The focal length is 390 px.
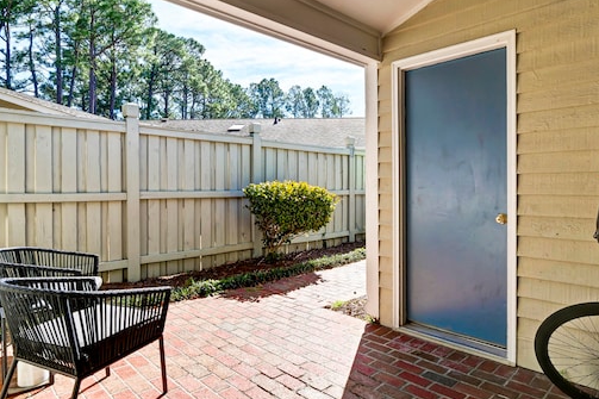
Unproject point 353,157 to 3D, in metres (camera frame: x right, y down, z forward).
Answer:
(1.08, -0.84, 7.68)

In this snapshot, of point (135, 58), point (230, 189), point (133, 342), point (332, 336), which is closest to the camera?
point (133, 342)

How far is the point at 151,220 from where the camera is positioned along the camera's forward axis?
16.1 feet

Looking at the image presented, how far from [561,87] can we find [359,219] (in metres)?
5.64

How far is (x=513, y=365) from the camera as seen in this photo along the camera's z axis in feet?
8.59

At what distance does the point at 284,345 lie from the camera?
10.1 feet

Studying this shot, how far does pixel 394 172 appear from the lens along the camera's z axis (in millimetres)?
3308

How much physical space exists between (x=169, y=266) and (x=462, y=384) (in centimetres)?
383

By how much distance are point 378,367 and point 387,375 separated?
121 millimetres

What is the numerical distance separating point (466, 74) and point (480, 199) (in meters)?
0.96

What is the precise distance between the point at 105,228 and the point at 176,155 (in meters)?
1.23

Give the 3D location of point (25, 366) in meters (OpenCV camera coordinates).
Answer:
(-1.64, 1.00, 2.46)

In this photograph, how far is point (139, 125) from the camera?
15.9 ft

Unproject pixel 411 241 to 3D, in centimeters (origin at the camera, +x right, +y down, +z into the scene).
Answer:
(98, 36, 332)

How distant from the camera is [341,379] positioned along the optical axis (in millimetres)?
2549

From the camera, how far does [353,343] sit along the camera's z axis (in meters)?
3.10

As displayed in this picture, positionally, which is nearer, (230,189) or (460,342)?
(460,342)

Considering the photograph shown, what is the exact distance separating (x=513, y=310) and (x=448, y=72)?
183cm

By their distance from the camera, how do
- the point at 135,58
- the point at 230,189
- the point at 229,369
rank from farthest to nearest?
the point at 135,58, the point at 230,189, the point at 229,369

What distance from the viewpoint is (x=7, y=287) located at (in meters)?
1.95

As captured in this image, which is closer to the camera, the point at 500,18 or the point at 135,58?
the point at 500,18

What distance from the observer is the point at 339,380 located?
2.54 meters
